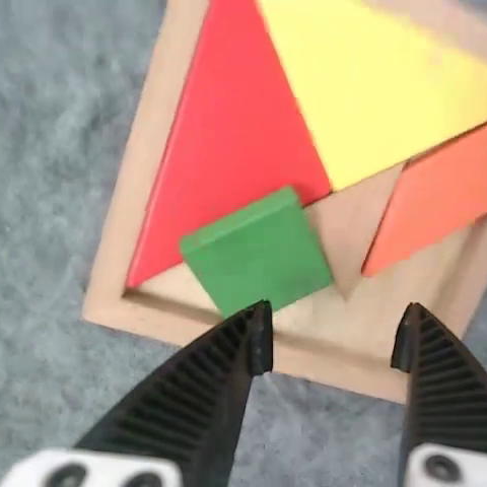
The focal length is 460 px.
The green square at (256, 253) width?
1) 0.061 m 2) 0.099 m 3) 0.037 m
3)
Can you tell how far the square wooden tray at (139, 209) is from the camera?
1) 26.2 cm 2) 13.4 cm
2)
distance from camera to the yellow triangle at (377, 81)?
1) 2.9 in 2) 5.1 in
2)
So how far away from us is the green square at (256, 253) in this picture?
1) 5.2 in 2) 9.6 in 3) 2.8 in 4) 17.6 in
1)
